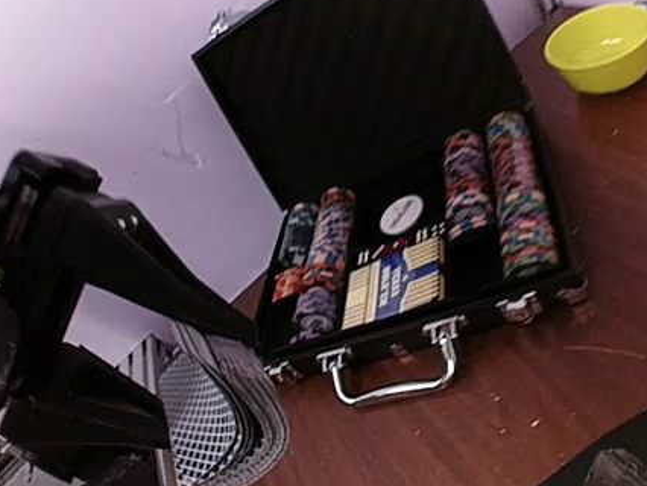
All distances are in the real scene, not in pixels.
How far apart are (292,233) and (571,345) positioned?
310mm

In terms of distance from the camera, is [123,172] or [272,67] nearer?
[272,67]

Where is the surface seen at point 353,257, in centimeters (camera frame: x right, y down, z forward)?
(2.7, 1.3, 47.6)

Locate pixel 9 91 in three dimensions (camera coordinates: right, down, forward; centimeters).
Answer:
(-35.0, -16.0, 48.3)

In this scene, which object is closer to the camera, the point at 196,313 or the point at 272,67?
the point at 196,313

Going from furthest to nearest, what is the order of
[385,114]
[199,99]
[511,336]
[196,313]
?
[199,99]
[385,114]
[511,336]
[196,313]

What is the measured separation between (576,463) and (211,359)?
0.213 m

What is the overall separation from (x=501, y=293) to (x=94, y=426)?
257mm

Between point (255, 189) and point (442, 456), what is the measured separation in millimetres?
409

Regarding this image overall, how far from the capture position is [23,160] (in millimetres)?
146

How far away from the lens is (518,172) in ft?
1.227

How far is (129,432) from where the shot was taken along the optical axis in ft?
0.563

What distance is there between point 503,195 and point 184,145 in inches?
14.68

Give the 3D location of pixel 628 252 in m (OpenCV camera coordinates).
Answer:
(0.209, 0.009, 0.312)

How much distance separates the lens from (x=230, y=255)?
0.652 meters

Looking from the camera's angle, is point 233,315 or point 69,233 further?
point 233,315

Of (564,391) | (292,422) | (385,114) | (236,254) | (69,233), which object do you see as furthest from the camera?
(236,254)

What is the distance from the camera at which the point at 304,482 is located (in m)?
0.364

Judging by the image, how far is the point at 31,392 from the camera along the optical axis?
0.158 m

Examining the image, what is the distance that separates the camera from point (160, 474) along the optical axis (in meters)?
0.469

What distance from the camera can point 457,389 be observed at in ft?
1.103

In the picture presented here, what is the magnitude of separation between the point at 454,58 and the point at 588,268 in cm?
23.6

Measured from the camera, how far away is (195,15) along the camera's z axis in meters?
0.520
